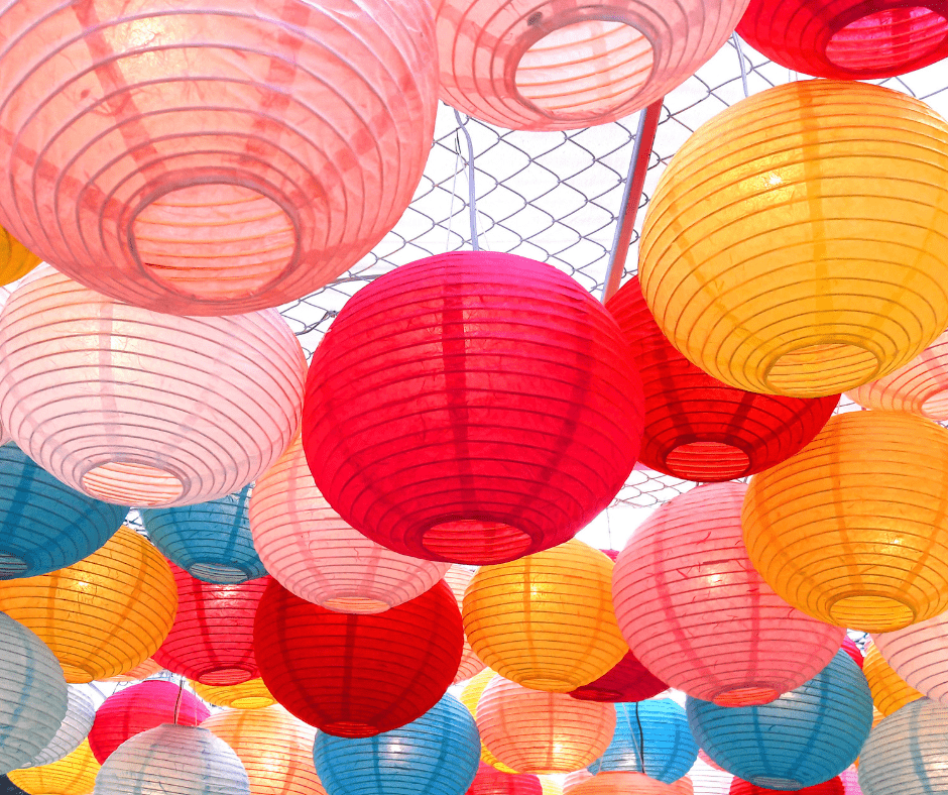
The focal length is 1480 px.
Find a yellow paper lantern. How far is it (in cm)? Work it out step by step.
Location: (547, 617)
Edge pixels: (462, 613), (617, 623)
Apparent span = sqrt((617 - 462)^2 + (623 - 613)^2) = 155 px
Real span: about 30.5 cm
Depth = focal length * real span / apparent span = 1480 * 30.5 / 155 = 291.2 cm
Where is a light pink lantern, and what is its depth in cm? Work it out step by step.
Location: (713, 606)
Edge pixels: (642, 524), (784, 691)
Apparent span = sqrt((784 - 642)^2 + (691 - 524)^2) = 219 px
Real span: about 39.0 cm
Depth = focal length * real span / apparent span = 1480 * 39.0 / 219 = 263.6 cm
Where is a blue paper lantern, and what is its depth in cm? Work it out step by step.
Location: (208, 539)
Edge pixels: (141, 517), (265, 569)
Apparent span = sqrt((265 - 141)^2 + (569 - 517)^2) = 134 px
Real span: about 26.5 cm
Depth = focal length * real span / apparent span = 1480 * 26.5 / 134 = 292.7 cm
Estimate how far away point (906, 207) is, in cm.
201.2
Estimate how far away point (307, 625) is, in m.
2.719
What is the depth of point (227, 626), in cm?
315.6
